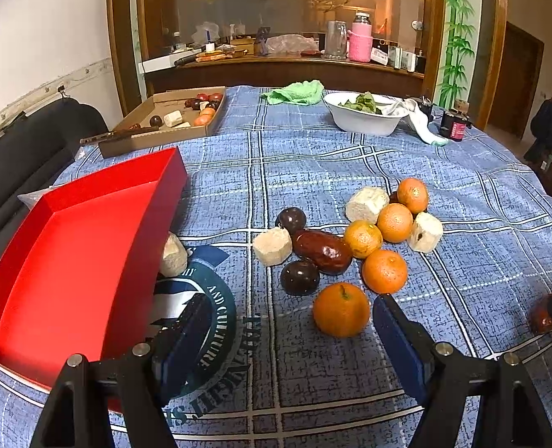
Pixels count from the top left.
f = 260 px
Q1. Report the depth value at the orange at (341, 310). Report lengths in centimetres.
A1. 14.1 centimetres

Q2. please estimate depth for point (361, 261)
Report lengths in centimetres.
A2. 19.9 centimetres

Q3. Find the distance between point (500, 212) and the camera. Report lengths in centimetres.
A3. 24.4 centimetres

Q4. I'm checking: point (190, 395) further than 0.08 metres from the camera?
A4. yes

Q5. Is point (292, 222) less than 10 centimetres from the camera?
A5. no

